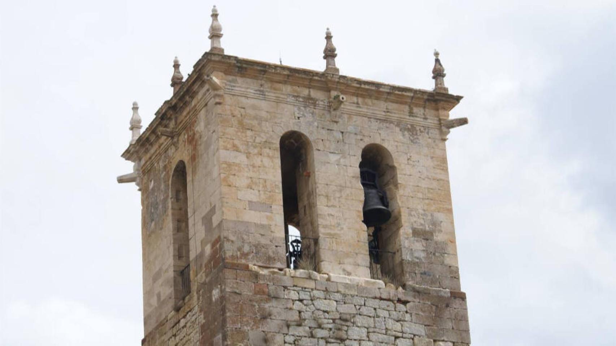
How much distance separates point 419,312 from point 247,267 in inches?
117

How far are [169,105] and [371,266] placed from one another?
4.25 meters

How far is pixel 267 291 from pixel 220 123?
2.81m

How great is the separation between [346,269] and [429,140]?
3147mm

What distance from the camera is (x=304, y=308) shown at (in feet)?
91.9

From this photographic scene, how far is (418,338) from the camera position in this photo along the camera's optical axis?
28.7 meters

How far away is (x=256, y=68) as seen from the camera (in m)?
29.3

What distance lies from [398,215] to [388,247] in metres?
0.54

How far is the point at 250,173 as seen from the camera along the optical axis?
94.1 ft

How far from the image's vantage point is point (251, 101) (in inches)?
1150

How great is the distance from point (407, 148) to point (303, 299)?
368cm

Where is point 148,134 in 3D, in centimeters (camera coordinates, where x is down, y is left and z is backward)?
(-65, 268, -3131)

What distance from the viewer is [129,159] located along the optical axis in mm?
32250

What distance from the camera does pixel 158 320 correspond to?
1194 inches

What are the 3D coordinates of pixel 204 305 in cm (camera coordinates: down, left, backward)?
(202, 158, -2830)

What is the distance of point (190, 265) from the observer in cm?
2927

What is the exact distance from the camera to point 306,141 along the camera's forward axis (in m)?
29.5

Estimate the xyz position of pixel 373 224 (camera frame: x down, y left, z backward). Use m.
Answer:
(0.83, -1.05, -29.89)
